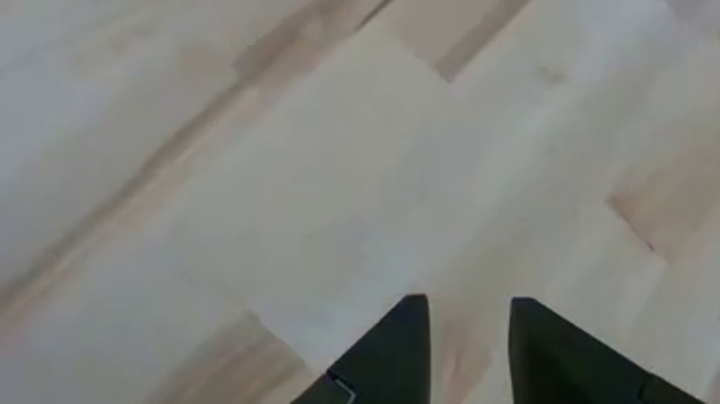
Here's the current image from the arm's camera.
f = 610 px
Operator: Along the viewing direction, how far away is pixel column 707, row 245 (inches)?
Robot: about 10.9 inches
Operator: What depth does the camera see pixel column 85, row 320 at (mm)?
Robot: about 205 millimetres
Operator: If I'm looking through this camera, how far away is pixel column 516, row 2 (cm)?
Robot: about 28.7 centimetres
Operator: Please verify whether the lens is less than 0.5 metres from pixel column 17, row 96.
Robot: yes
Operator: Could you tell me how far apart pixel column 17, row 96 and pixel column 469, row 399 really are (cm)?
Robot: about 19.4 centimetres
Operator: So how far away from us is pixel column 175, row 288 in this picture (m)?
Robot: about 0.214 metres
